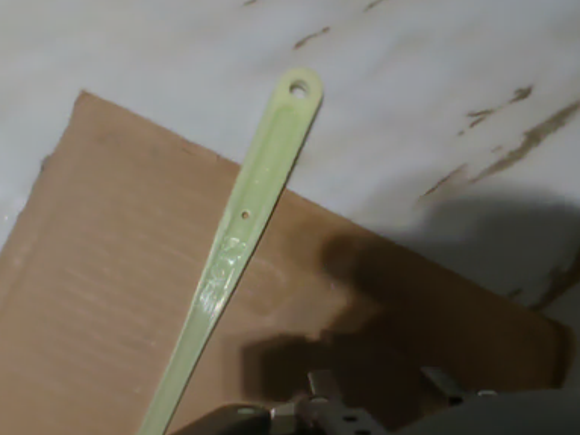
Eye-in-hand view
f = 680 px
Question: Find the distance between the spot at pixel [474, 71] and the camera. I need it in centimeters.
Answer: 37.8

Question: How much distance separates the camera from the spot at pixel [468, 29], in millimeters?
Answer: 379

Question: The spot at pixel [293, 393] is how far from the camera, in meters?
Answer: 0.350

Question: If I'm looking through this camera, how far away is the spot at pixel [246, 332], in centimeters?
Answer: 35.0

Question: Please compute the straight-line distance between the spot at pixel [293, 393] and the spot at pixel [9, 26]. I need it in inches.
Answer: 9.3

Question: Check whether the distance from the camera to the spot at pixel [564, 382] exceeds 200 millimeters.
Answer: yes

